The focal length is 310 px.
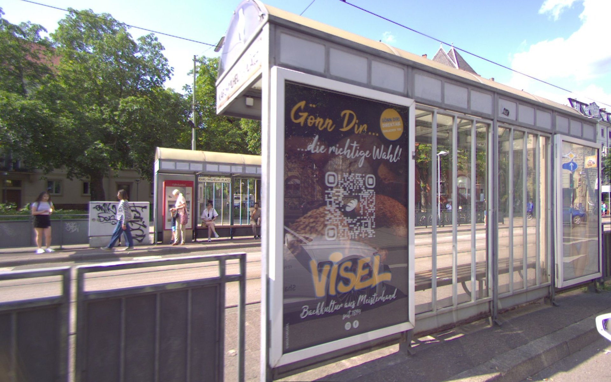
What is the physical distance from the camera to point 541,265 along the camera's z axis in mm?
3967

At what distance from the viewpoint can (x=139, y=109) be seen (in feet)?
61.2

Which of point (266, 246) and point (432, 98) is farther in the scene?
point (266, 246)

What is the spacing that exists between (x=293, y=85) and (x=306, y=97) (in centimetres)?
12

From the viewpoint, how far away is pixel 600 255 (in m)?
4.88

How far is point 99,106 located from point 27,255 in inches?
751

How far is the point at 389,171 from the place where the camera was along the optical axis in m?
2.57

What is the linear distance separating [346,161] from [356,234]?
0.54 meters

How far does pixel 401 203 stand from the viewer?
2610 millimetres

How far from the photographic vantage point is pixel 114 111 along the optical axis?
2003cm

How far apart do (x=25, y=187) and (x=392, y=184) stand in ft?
132

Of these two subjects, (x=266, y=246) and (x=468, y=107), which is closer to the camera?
(x=468, y=107)

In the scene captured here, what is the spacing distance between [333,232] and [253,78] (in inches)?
45.9

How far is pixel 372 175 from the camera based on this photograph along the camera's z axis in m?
2.50

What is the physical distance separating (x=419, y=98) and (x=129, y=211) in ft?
27.8

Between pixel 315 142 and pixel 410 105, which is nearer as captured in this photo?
pixel 315 142

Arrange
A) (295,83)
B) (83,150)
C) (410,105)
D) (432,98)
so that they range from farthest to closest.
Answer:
(83,150) → (432,98) → (410,105) → (295,83)

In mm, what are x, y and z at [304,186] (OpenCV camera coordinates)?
(-25, -49, 2188)

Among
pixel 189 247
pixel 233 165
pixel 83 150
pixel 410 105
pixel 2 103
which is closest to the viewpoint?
pixel 410 105

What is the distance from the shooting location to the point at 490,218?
131 inches

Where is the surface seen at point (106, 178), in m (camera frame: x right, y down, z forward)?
(-22.92, -1.64, 35.60)

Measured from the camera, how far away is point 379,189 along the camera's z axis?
2.53 m

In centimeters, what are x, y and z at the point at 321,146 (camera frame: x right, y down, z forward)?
(10, -32, 225)
